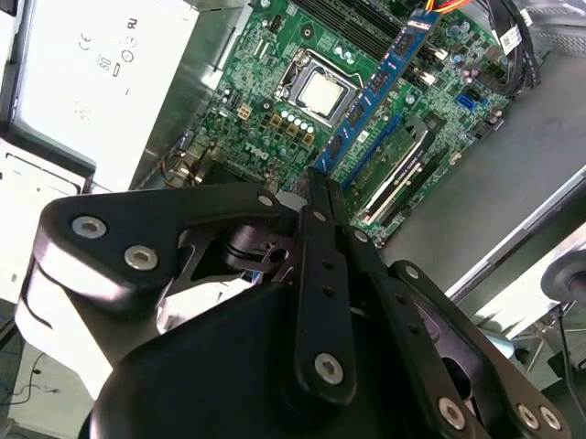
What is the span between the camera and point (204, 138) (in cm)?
37.1

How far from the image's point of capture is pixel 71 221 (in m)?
0.074

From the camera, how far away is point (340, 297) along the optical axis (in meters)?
0.086

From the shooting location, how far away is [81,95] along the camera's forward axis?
21.2 cm

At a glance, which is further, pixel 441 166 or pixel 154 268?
pixel 441 166

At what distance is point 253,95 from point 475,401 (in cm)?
31.4

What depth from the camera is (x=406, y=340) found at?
81 mm

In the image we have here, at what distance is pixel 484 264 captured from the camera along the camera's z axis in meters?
0.251

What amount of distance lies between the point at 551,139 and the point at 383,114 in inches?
5.47

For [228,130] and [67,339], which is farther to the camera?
[228,130]

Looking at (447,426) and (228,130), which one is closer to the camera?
(447,426)

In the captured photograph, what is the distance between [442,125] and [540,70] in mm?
92

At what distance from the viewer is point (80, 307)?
2.82 inches

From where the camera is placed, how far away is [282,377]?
0.066 m

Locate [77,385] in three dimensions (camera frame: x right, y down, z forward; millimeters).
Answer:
(-1091, 860, 1824)

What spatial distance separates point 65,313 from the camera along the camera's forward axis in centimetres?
7.4

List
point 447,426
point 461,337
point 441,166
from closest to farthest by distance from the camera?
point 447,426 < point 461,337 < point 441,166

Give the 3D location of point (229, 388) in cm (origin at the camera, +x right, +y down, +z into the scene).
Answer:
(-1.1, 2.9, 6.2)

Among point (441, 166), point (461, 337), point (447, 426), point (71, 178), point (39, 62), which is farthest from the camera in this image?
point (441, 166)

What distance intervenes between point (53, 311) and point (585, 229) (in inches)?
11.19

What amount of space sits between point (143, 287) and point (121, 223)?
0.061 ft

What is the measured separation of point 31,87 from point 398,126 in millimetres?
278

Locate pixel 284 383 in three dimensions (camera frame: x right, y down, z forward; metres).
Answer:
(-0.001, 0.030, 0.065)
